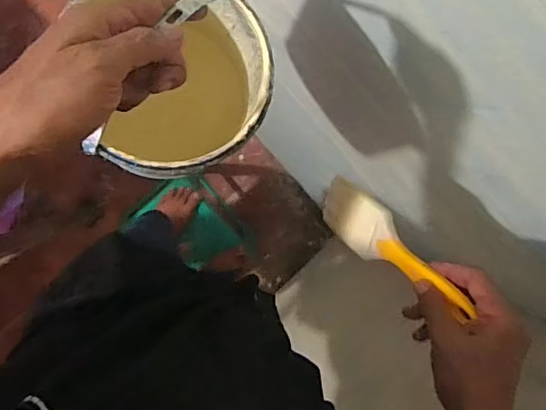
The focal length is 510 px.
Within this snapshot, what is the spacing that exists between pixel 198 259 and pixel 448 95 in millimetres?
1009

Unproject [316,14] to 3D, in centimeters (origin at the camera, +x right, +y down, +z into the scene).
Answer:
(5.4, -23.6, 60.0)

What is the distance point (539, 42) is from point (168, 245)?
0.782 m

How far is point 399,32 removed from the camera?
1.575 ft

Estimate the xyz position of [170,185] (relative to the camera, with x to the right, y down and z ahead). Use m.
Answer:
(-0.283, -0.063, 1.430)

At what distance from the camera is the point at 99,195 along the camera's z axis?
179.7 centimetres

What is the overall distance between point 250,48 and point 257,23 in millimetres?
53

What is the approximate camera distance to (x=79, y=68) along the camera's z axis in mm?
248

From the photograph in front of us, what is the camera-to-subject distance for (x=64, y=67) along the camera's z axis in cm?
24.8

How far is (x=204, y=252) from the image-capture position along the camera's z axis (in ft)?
4.602

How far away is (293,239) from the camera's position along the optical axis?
1911mm

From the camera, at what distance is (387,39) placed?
0.508m

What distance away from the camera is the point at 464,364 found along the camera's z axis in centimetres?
40.4

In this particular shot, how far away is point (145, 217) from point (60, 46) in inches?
27.42

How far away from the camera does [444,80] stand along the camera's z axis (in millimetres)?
475

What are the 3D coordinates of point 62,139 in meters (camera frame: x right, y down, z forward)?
(-0.109, -0.035, 0.265)

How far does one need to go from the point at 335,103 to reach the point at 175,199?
0.667m
